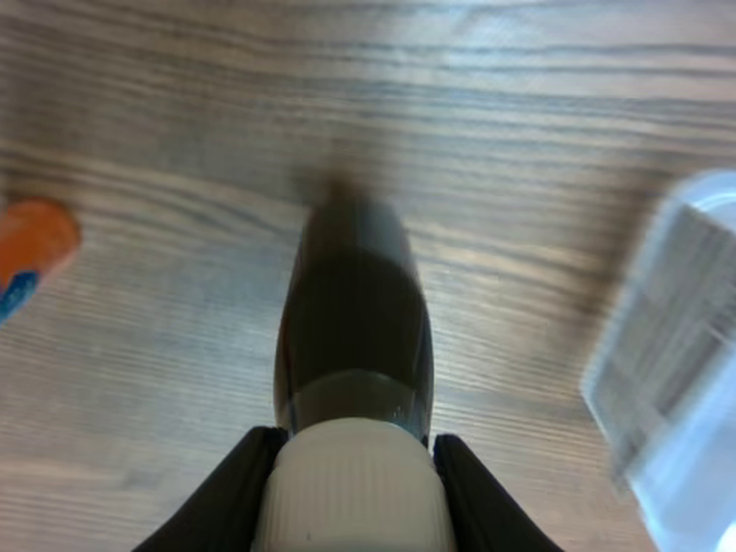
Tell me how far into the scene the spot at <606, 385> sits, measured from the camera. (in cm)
about 20.2 centimetres
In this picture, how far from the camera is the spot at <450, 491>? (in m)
about 0.075 metres
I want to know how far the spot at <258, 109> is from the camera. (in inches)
about 6.6 inches
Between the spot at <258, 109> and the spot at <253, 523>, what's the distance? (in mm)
about 135 millimetres
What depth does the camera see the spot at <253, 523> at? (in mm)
about 72 millimetres
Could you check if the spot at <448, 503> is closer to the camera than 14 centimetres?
yep
